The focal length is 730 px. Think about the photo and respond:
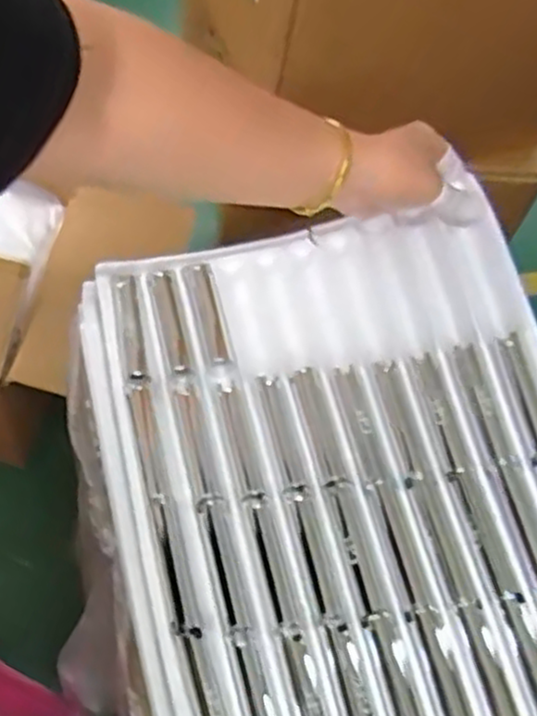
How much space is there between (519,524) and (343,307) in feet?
0.69

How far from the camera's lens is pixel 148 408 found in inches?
21.10

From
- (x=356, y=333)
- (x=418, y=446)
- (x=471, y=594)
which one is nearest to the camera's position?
(x=471, y=594)

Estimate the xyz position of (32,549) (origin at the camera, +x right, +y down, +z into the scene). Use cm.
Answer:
(-32.4, 26.5, 94.8)

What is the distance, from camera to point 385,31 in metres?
1.11

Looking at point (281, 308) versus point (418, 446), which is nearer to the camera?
point (418, 446)

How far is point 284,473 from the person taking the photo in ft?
1.69

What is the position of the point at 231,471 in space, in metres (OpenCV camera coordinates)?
(-0.027, 0.083, 0.515)

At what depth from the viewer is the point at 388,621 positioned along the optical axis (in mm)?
467

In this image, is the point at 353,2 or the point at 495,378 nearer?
the point at 495,378

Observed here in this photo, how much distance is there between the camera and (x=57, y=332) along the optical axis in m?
1.00

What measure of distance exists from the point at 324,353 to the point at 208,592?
8.35 inches

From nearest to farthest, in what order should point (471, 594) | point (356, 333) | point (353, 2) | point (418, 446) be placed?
point (471, 594) < point (418, 446) < point (356, 333) < point (353, 2)

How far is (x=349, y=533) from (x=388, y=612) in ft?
0.19

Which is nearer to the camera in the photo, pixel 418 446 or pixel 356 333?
pixel 418 446

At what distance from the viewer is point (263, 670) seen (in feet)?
1.44

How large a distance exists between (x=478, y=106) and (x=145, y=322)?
765 millimetres

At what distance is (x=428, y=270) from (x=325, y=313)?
83mm

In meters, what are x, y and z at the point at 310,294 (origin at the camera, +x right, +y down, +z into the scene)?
(0.030, -0.046, 0.623)

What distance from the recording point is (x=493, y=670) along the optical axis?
1.519 ft

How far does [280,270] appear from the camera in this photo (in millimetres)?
636

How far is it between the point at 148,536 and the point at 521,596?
24.6 cm

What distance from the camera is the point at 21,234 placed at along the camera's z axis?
0.91 m
